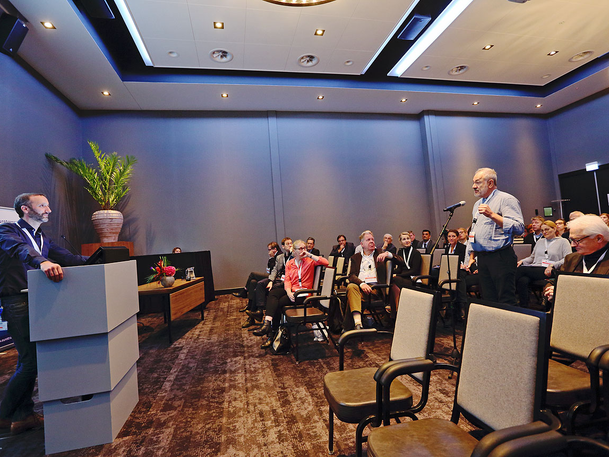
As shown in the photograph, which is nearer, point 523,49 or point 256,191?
point 523,49

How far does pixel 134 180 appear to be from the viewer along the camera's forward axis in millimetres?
7376

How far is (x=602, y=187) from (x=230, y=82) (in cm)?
890

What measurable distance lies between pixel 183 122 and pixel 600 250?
301 inches

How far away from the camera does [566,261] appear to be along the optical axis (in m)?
2.56

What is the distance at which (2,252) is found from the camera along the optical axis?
7.34ft

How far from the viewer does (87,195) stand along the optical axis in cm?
706

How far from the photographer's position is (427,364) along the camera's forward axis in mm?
1424

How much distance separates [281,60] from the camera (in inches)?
235

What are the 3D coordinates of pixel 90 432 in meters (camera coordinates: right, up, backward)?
(-1.31, -1.25, -2.06)

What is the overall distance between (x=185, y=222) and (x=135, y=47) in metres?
3.48

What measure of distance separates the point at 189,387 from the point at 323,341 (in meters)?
1.57

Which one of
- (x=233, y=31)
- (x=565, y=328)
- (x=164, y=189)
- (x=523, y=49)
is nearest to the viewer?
(x=565, y=328)

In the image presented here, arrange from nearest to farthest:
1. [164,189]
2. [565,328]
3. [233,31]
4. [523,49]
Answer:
[565,328], [233,31], [523,49], [164,189]

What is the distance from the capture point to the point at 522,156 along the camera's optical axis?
8.88m

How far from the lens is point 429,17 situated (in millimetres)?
5094

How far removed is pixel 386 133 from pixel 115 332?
779 centimetres

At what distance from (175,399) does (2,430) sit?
1.09 m

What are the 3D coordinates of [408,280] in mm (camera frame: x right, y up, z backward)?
(1436, -721, -4587)

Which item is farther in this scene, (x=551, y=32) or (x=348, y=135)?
(x=348, y=135)

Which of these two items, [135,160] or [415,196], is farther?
[415,196]

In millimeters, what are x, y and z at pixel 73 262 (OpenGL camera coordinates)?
(-1530, -227, -2223)

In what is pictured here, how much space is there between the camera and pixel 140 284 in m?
5.83
